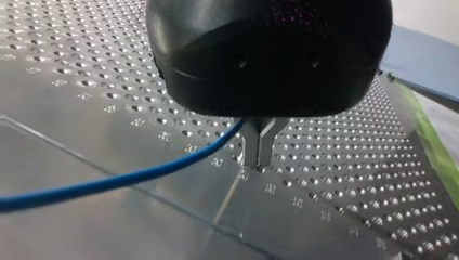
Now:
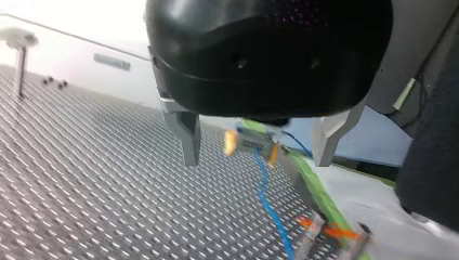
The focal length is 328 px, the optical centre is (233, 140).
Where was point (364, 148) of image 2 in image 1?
out of view
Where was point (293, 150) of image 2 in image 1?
[401, 80]
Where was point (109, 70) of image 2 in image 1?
out of view
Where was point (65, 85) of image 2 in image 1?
out of view
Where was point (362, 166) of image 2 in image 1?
out of view
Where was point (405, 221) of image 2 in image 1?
out of view
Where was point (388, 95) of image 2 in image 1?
out of view
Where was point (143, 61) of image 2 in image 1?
out of view
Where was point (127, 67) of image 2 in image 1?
out of view
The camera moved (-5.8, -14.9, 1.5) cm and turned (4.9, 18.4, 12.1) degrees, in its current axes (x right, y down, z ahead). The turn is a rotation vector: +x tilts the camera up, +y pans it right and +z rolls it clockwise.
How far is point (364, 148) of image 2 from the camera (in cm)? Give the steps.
In image 1: out of view, so can't triangulate
Estimated depth ≈ 96.5 cm
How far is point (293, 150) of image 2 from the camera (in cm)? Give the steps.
In image 1: (401, 80)
Lens distortion: small
Corrected for the turn = (401, 80) rotated by (-4.9, -18.4, -12.1) degrees = (271, 93)
Parallax in y = 93 - 150 = -57 px
Pixels from centre = 93 - 140 = -47 px
Depth = (focal length * move down - pixels from centre * move ahead) / parallax = (328 * (-14.9) - (-47) * 1.5) / (-57) = (-4887.2 - (-70.5)) / (-57) = -4816.7 / (-57) = 84.5 cm
